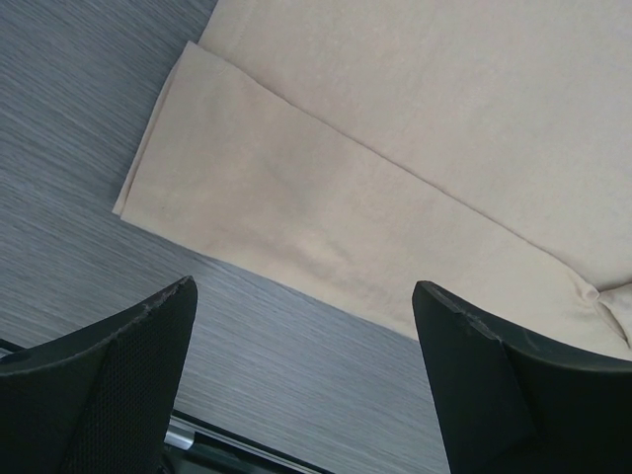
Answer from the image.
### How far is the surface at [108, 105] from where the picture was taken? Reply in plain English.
That's 24.2 centimetres.

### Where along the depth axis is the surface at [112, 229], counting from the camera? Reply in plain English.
26.1 centimetres or so.

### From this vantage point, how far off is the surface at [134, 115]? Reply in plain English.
The depth is 24.7 centimetres.

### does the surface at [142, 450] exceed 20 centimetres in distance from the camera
no

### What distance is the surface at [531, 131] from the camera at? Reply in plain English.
31.5 centimetres.

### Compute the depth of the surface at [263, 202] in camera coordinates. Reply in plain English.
Roughly 28.0 centimetres from the viewpoint.

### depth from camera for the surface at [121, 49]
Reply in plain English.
That's 23.7 centimetres.

